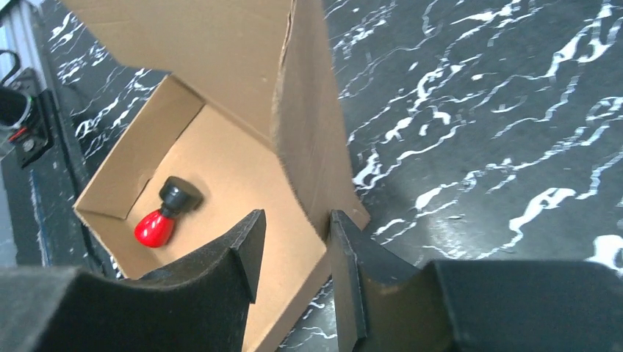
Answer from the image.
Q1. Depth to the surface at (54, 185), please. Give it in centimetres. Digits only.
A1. 46.9

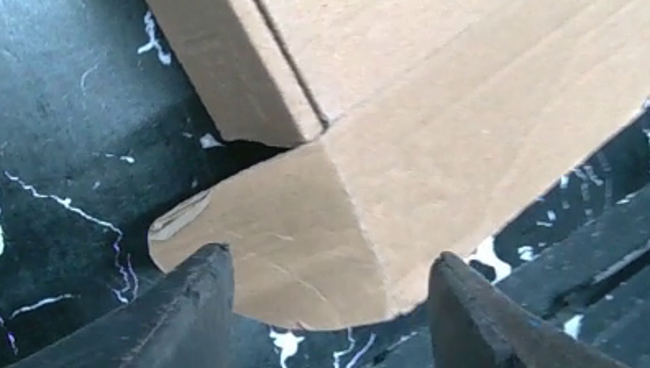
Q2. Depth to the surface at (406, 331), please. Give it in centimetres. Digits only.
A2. 26.8

